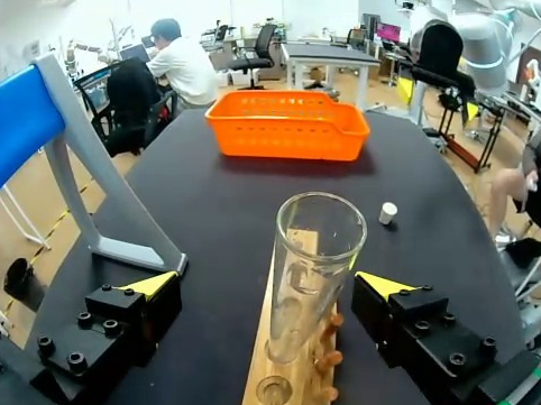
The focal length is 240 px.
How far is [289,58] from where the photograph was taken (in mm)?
1435

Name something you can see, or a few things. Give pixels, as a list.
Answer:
- clear glass test tube (312,266)
- light wooden rack (283,402)

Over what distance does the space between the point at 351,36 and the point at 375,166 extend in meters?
4.527

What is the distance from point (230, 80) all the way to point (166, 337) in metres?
3.741

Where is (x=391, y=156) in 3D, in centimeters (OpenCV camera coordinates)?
(25.0, -9.2, 44.1)

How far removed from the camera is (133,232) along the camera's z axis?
0.319 m

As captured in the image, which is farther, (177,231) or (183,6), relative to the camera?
(183,6)

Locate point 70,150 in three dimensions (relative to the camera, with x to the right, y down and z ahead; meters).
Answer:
(-2.635, -0.635, 2.258)

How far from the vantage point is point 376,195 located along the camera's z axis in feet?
1.183

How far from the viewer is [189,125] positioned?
0.580 meters

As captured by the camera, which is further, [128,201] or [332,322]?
[128,201]

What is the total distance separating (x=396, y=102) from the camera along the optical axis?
110.85 inches

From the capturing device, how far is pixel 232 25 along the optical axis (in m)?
3.927

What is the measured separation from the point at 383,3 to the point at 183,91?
4830 mm

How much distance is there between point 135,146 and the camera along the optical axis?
117.8 centimetres

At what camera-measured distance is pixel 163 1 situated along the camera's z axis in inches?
138.45

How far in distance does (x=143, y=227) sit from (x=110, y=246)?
0.400 feet

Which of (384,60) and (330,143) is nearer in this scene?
(330,143)
